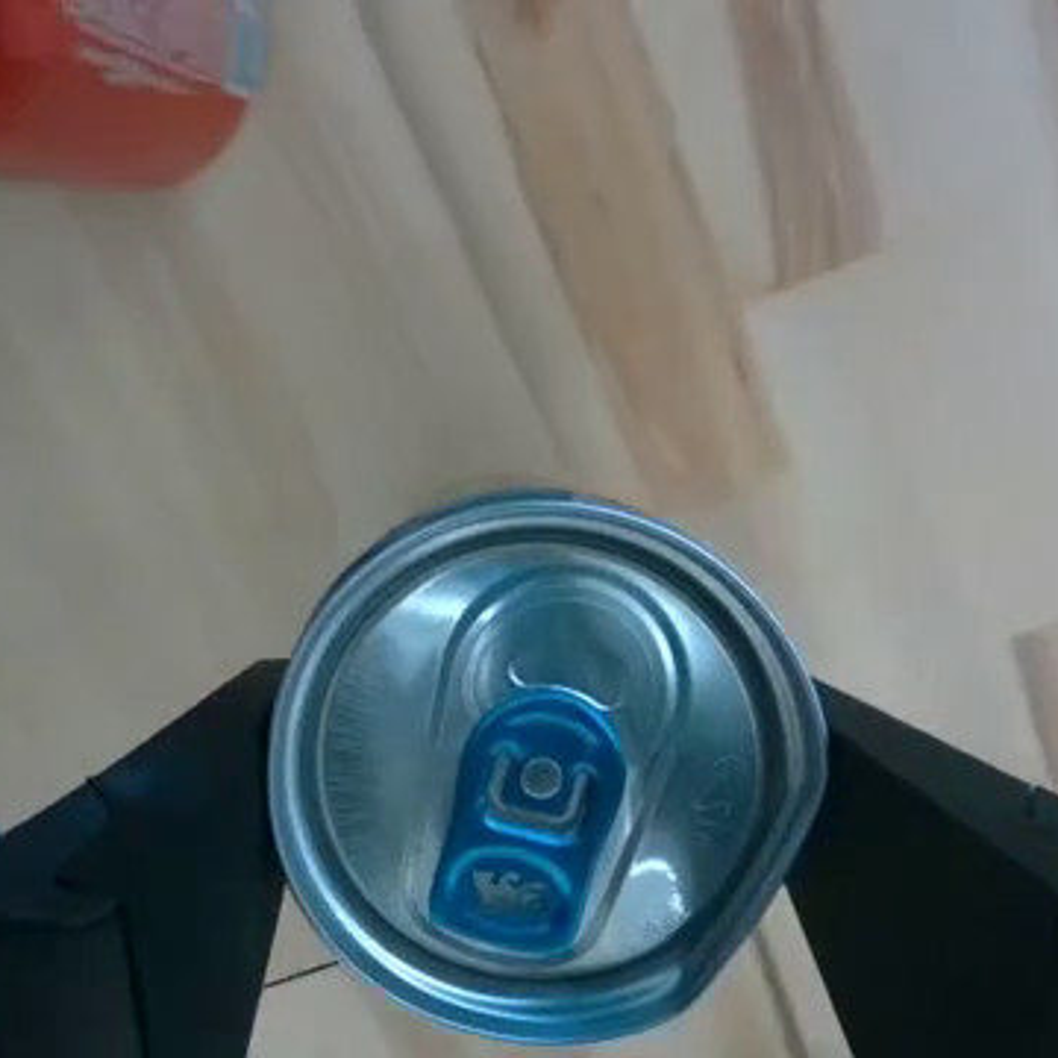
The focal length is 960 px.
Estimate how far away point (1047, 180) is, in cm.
25.1
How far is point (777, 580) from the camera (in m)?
0.29
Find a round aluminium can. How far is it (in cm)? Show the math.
Pixel: (545, 745)
Opposite edges: (298, 645), (776, 884)
Size in pixels = sqrt((776 - 298)^2 + (884 - 645)^2) = 534 px
Actual size ≈ 5.0 cm
Depth = focal length * actual size / size in pixels = 960 * 5.0 / 534 = 9.0 cm
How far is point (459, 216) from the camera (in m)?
0.26
